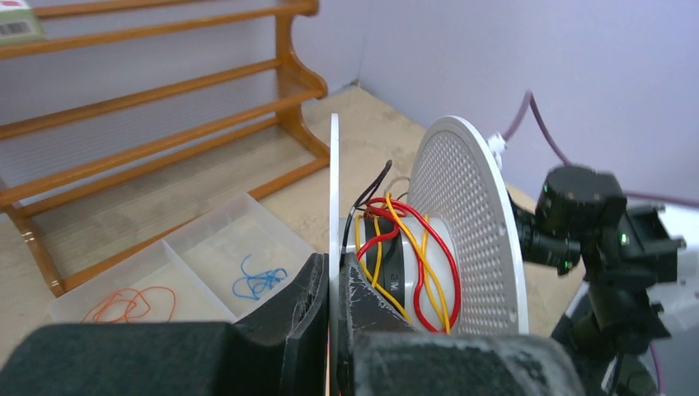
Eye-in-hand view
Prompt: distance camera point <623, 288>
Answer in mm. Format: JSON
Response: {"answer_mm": 369}

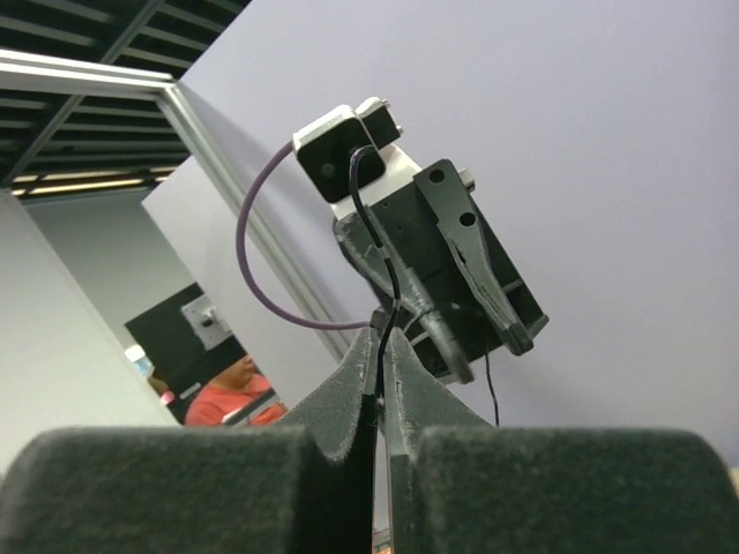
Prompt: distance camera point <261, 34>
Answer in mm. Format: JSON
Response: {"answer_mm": 762}

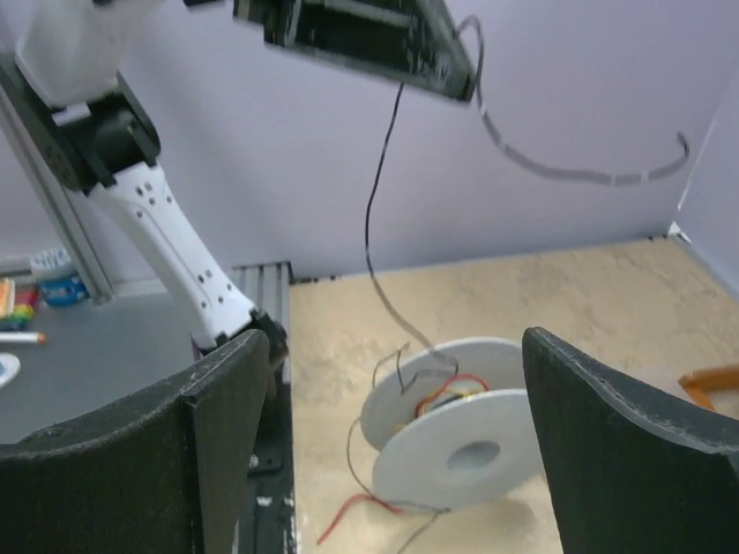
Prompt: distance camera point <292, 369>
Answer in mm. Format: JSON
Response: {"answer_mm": 710}

